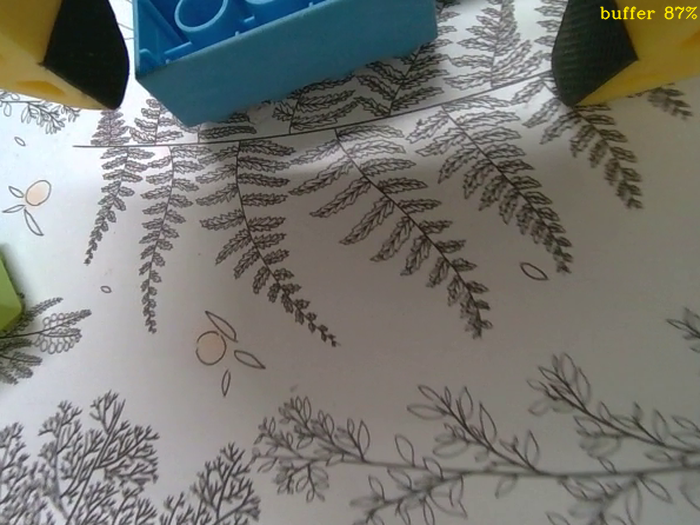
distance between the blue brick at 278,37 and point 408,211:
4.6 cm.
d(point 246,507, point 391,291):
5.0 cm.
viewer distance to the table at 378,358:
9.0 cm.
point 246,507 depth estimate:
8.8 cm.
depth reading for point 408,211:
9.6 cm.
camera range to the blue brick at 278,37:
9.5 cm.
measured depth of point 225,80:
10.3 cm.
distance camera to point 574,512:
7.4 cm.
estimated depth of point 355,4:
9.1 cm.
